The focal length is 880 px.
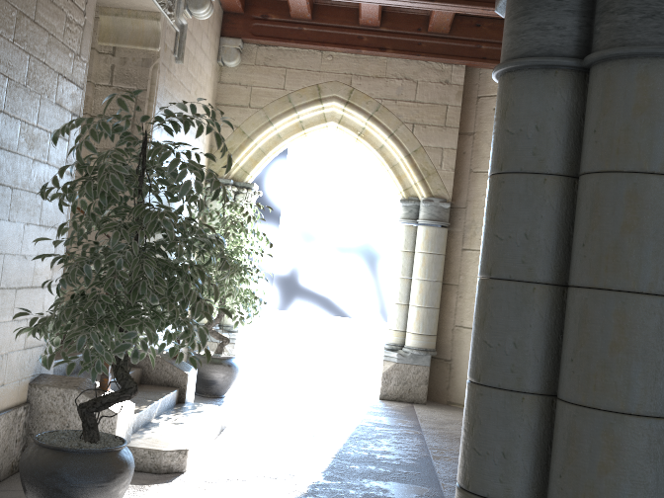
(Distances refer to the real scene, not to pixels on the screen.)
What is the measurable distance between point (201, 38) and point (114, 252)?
3970 millimetres

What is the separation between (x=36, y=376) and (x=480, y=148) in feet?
15.4

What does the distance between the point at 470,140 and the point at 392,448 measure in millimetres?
3287

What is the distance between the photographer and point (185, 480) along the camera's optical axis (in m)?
4.07

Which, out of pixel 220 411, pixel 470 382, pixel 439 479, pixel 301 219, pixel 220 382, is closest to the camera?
pixel 470 382

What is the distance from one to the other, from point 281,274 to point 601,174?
7.78 meters

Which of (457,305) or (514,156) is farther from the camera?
(457,305)

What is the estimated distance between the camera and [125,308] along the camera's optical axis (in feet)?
10.2

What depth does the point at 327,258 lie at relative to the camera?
9.41 m

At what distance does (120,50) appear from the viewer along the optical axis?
18.3 feet

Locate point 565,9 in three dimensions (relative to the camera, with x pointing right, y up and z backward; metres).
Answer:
(0.50, 0.51, -1.85)

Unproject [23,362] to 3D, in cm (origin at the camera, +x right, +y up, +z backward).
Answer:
(-135, -50, -386)

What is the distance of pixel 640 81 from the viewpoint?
5.56 feet

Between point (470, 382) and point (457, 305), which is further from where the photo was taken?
point (457, 305)

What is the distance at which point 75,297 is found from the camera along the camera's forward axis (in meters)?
3.17

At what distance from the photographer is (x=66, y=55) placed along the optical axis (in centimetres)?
396

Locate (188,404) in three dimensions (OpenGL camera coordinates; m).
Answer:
(-0.89, -0.97, -5.47)

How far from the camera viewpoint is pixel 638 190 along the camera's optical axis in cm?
168

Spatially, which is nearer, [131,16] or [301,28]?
[131,16]

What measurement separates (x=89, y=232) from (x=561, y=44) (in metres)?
2.00

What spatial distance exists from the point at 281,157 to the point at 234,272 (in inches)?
131

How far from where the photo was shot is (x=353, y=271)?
939 cm

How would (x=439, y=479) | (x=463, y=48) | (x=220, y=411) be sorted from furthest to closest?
(x=463, y=48)
(x=220, y=411)
(x=439, y=479)
